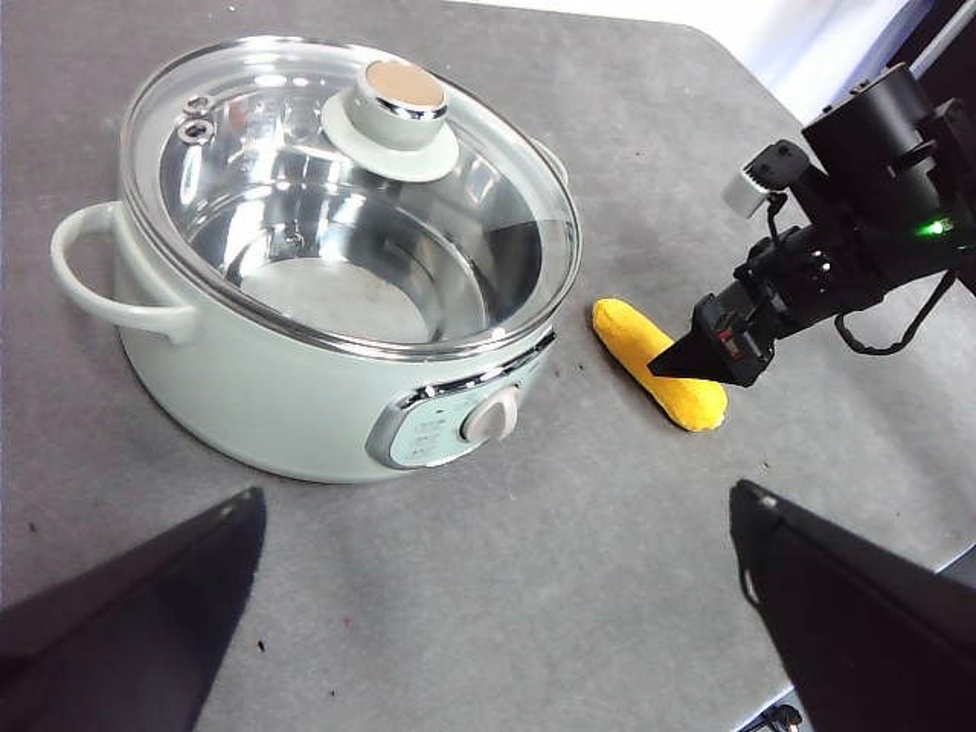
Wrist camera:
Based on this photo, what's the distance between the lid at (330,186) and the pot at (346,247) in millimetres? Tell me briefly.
Somewhere around 52 mm.
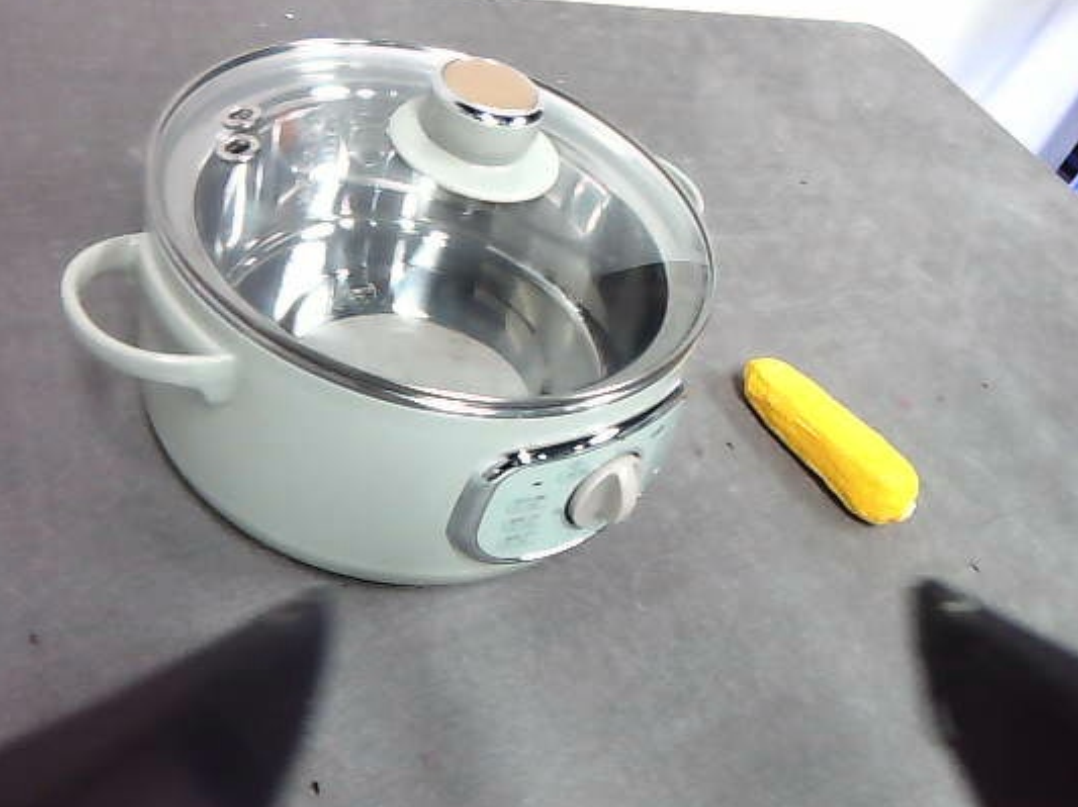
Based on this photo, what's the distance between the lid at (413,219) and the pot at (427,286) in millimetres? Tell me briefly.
Somewhere around 45 mm.
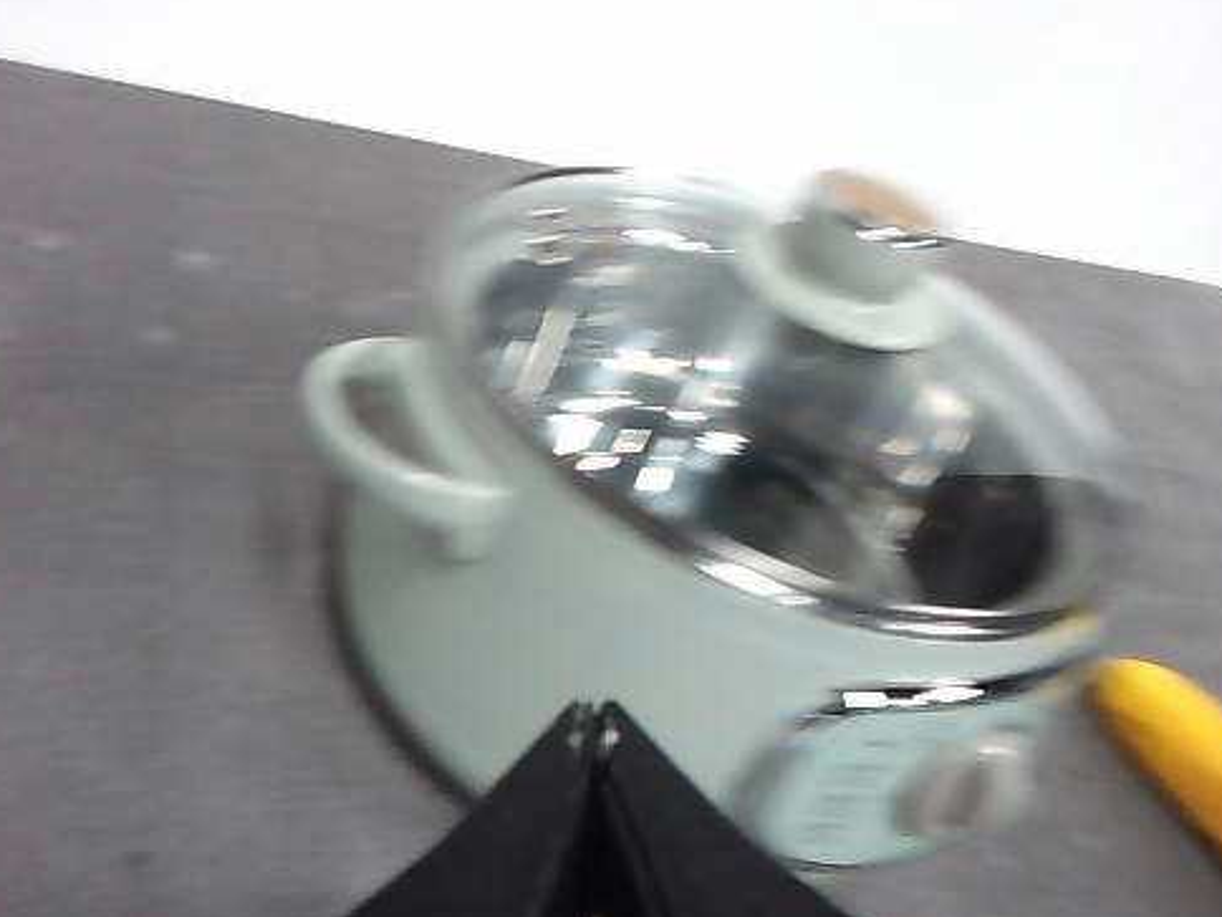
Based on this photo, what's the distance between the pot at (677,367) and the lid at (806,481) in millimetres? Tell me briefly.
Somewhere around 74 mm.
